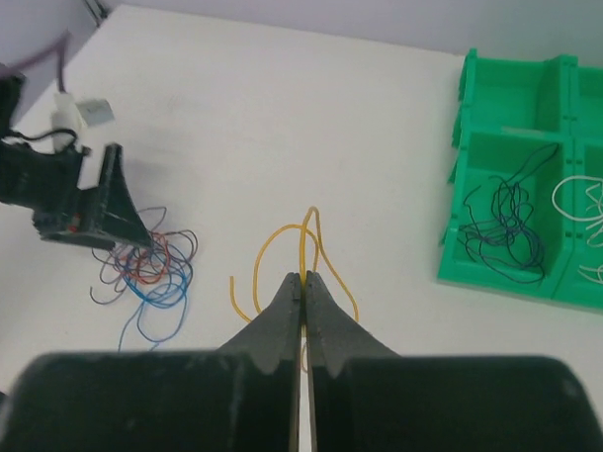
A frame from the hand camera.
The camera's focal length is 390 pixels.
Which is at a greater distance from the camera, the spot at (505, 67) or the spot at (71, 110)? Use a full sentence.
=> As for the spot at (505, 67) and the spot at (71, 110), the farther away is the spot at (505, 67).
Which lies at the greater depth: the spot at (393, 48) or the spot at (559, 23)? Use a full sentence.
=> Comparing how far the spot at (393, 48) and the spot at (559, 23) are from the camera, the farther is the spot at (393, 48).
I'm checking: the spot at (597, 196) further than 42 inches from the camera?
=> No.
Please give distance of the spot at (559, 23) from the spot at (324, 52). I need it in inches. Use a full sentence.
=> Between the spot at (559, 23) and the spot at (324, 52), the distance is 13.6 inches.
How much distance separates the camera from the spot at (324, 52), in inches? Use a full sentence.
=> The spot at (324, 52) lies at roughly 26.1 inches from the camera.
